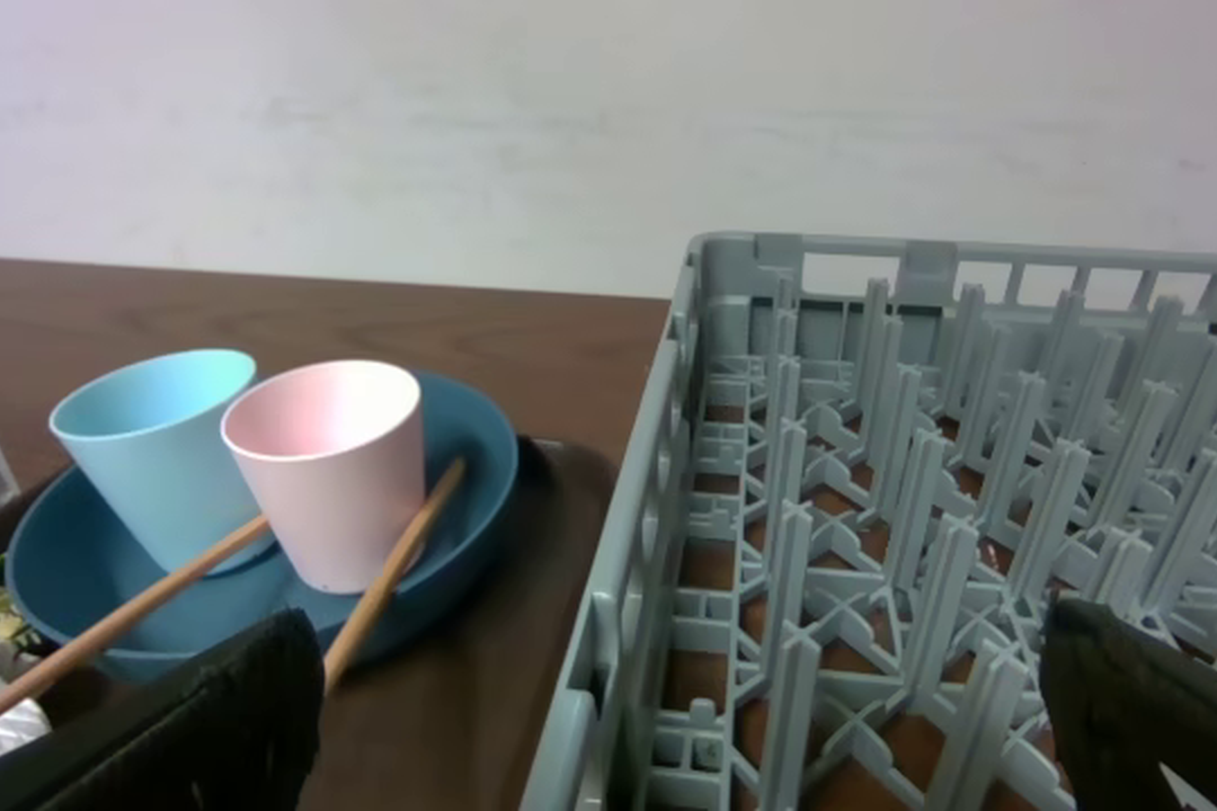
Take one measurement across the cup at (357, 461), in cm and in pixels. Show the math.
Physical size ≈ 6.8 cm
Endpoints: (265, 511), (419, 428)
Size in the image = √((419 − 265)² + (511 − 428)²) = 175 px
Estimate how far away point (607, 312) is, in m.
0.604
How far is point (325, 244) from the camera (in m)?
0.649
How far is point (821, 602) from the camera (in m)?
0.304
